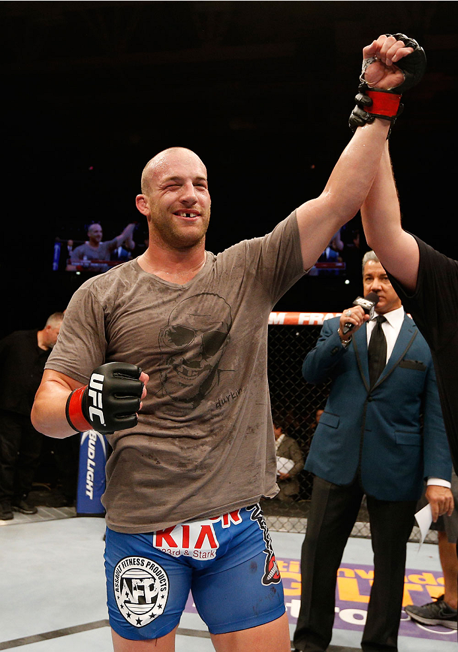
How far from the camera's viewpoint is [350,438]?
233cm

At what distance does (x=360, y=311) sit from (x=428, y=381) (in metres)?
0.45

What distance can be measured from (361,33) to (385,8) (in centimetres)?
35

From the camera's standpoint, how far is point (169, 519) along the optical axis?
130cm

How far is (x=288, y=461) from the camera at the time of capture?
4.37m

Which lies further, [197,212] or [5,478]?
[5,478]

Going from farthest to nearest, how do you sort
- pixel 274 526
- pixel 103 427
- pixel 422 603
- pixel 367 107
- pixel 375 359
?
pixel 274 526, pixel 422 603, pixel 375 359, pixel 367 107, pixel 103 427

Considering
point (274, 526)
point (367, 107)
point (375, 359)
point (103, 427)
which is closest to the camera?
point (103, 427)

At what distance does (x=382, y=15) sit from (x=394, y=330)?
4.12m

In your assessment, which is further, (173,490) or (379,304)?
(379,304)

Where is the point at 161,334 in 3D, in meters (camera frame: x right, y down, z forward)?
(-0.16, 0.02, 1.34)

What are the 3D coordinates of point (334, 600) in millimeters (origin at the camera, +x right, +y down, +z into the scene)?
(423, 1104, 2307)

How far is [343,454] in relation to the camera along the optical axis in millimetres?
2320

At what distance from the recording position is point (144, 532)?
4.29 feet

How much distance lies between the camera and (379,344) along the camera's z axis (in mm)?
2406

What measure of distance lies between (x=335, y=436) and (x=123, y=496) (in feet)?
4.01

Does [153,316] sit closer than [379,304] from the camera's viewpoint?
Yes

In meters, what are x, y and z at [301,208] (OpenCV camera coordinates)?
(0.17, -0.28, 1.35)

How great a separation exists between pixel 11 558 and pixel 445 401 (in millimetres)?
3014

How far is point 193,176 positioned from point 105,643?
78.9 inches

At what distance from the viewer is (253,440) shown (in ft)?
4.58

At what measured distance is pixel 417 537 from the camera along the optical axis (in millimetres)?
4016

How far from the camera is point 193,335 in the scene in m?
1.35
